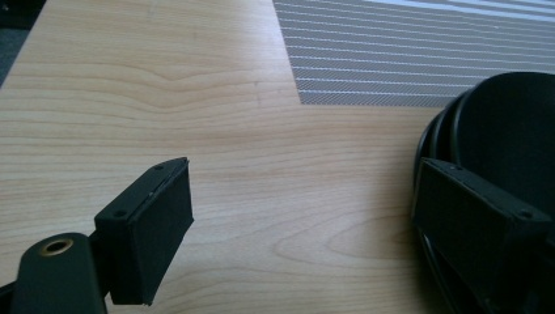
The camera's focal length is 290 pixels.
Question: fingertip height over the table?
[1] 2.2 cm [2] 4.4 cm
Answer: [2] 4.4 cm

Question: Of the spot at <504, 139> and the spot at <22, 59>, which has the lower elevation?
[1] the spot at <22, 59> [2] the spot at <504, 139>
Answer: [1] the spot at <22, 59>

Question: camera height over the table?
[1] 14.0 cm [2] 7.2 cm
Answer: [1] 14.0 cm

